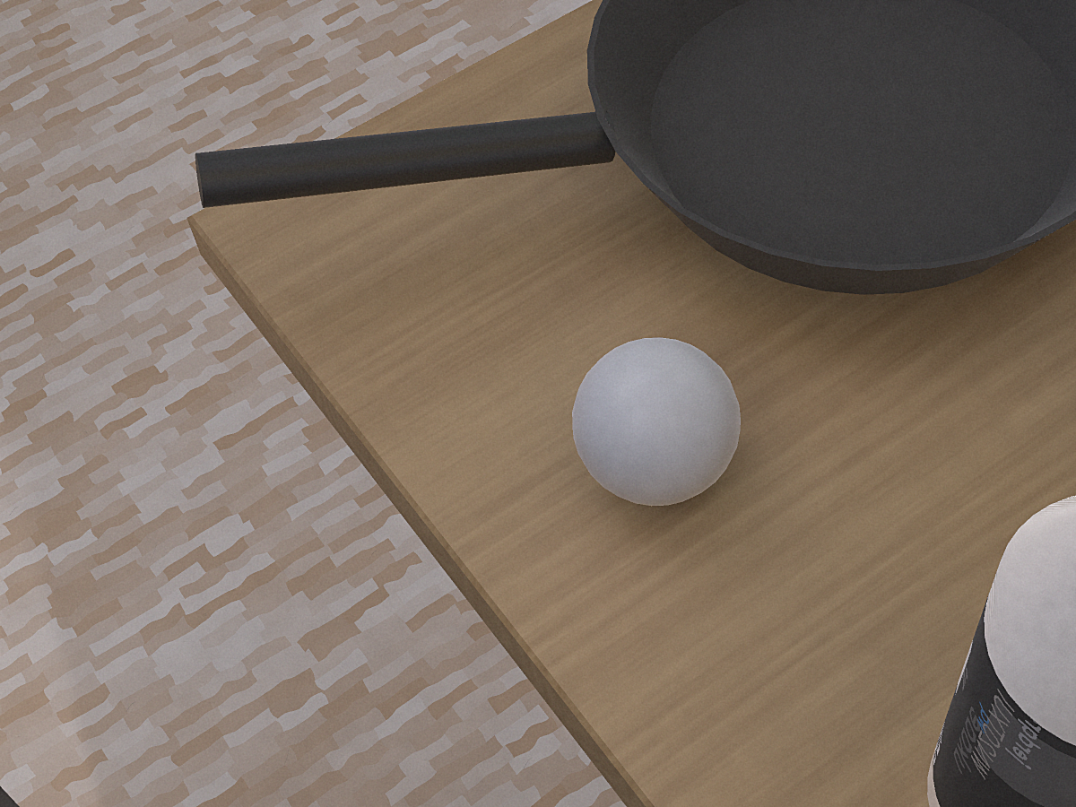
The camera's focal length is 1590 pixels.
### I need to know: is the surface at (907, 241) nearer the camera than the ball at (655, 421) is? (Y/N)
N

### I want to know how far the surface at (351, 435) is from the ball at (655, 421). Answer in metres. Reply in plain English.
The real-world distance between the surface at (351, 435) and the ball at (655, 421) is approximately 0.146 metres.

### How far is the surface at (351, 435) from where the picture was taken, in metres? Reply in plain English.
From where the picture was taken, the surface at (351, 435) is about 0.651 metres away.

